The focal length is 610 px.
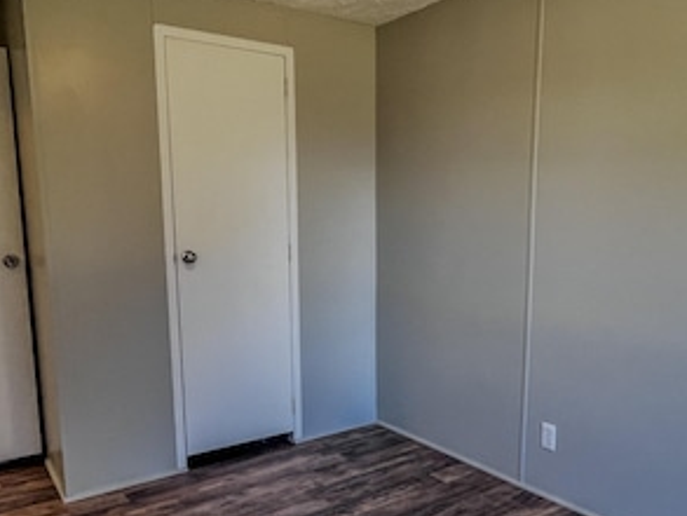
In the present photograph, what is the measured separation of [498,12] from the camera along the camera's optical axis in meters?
2.91

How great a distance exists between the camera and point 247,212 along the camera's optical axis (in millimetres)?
3266

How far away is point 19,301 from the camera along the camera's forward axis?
3.22 m

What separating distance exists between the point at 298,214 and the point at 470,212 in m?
0.96

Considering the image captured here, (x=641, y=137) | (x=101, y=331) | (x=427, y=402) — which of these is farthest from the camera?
(x=427, y=402)

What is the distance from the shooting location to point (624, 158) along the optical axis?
2391mm

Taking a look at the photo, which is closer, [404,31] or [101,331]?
[101,331]

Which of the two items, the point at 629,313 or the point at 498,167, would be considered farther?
the point at 498,167

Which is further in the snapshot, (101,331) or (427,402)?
(427,402)

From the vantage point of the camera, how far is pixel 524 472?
283cm

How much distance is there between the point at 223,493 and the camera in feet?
9.37

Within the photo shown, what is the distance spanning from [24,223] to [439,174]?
2147 mm

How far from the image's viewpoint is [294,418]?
11.5 feet

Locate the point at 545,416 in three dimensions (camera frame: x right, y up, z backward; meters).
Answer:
(0.95, -0.75, -2.73)

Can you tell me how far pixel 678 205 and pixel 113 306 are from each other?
2440mm

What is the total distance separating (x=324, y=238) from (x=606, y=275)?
5.31ft

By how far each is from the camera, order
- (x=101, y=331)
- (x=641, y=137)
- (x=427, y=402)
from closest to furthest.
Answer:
(x=641, y=137)
(x=101, y=331)
(x=427, y=402)

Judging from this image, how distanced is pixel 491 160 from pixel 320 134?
3.35 feet

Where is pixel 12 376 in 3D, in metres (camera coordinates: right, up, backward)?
(-1.71, -0.64, -3.20)

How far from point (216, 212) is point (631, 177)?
195 centimetres

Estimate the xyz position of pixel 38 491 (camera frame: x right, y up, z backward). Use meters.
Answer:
(-1.47, -1.15, -2.92)

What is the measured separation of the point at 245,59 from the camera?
127 inches

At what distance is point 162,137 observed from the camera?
2997 mm
